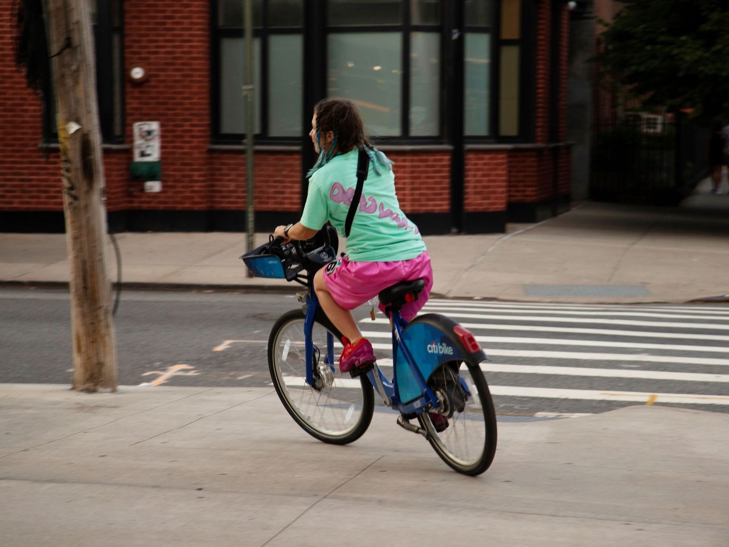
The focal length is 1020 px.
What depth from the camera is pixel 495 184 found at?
57.0 ft

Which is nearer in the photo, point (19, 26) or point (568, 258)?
point (19, 26)

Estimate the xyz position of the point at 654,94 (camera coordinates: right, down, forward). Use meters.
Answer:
(4.81, -2.96, 16.99)

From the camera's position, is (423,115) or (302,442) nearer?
(302,442)

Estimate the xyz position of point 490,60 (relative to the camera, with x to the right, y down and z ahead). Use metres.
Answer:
(2.15, -3.64, 17.46)

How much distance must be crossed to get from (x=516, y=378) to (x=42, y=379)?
371cm

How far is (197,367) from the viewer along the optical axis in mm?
8423

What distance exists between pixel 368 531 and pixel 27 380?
15.3 feet

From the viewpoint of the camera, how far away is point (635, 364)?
8.30 meters

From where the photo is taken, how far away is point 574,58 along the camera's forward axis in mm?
23067

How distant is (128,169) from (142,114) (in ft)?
3.13

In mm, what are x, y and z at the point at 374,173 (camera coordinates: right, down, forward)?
(49, -500, 5115)

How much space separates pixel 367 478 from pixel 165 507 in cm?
102

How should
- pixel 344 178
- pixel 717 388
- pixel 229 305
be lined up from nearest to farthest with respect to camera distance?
pixel 344 178
pixel 717 388
pixel 229 305

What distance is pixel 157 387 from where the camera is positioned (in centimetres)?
760

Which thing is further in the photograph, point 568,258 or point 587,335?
point 568,258

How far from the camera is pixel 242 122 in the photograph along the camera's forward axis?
17358mm

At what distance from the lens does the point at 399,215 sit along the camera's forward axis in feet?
16.9

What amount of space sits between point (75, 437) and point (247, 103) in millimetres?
8132

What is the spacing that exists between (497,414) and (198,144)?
11.6 meters

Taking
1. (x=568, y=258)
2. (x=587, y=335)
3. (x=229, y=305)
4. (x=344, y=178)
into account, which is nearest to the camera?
(x=344, y=178)

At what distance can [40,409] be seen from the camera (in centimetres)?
657

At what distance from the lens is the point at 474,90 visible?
1738cm
